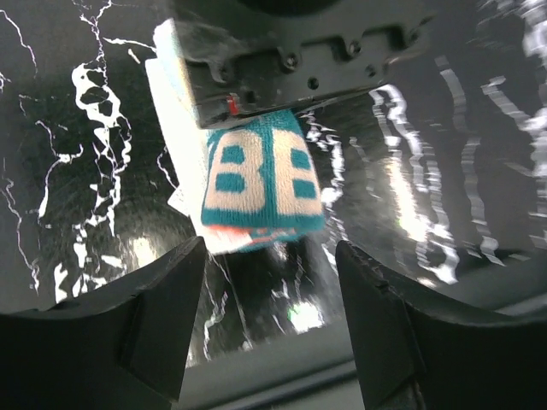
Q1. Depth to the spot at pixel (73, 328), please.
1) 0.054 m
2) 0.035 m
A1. 1)

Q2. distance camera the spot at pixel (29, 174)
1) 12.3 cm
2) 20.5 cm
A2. 2)

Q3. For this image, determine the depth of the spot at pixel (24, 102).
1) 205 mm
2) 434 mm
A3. 1)

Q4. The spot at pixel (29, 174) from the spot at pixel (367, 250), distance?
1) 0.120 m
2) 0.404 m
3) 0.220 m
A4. 3)

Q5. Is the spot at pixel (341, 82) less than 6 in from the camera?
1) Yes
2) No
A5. 1)

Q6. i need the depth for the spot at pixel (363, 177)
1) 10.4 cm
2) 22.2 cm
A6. 2)

